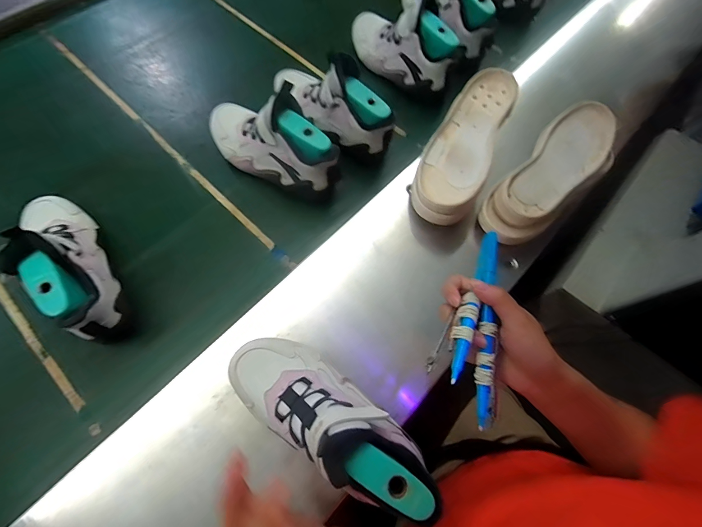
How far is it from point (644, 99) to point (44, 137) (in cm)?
118.5

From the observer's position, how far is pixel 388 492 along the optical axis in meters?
0.267

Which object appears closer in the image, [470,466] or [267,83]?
[470,466]

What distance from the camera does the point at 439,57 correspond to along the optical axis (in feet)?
1.793

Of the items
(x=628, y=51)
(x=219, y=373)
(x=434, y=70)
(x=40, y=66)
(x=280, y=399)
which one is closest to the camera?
(x=280, y=399)

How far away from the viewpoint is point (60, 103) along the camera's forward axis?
1.952 ft

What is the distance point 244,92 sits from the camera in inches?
23.67

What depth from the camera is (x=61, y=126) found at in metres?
0.576

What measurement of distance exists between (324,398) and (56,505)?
0.305 m

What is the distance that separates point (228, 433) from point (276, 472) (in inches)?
2.71

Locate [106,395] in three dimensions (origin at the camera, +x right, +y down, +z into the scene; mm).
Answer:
(-312, 169, 426)

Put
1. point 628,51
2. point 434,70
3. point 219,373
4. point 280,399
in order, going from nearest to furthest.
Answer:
point 280,399 → point 219,373 → point 434,70 → point 628,51

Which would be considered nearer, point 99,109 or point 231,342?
point 231,342

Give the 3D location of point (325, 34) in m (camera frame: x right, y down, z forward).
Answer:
(-0.055, -0.487, 0.712)

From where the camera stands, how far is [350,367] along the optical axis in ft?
1.373

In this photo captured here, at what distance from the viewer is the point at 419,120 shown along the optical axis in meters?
0.651

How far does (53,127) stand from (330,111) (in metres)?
0.483

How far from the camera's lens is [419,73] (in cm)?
57.4

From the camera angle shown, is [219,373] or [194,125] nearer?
[219,373]

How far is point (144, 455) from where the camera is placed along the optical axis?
0.370 metres

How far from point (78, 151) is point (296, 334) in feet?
1.614

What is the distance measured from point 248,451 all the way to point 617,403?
1.286 feet

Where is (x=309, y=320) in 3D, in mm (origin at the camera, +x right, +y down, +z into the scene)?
(-55, 75, 435)
